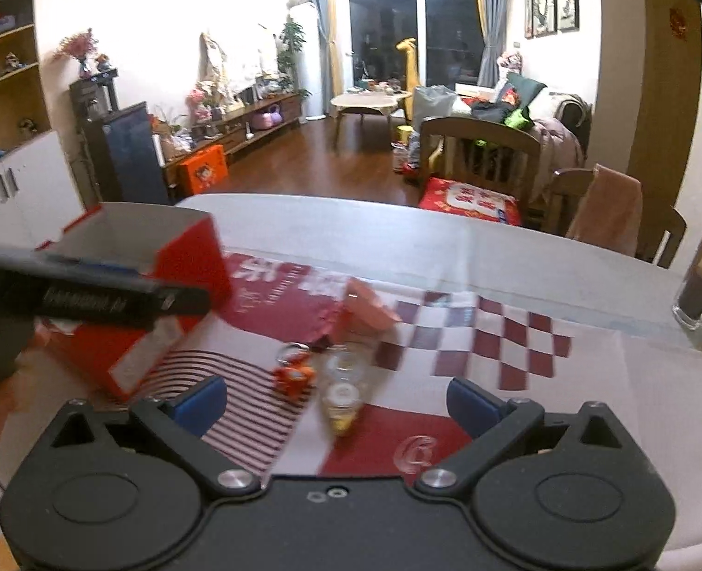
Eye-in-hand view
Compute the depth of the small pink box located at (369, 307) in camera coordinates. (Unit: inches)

about 13 inches

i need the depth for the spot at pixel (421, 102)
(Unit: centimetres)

about 218 centimetres

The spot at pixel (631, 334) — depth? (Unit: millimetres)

about 334 millimetres

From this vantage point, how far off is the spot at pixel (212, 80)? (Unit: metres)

about 2.80 metres

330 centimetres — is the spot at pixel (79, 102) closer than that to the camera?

yes

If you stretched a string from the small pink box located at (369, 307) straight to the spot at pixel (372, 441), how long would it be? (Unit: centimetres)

about 13 centimetres

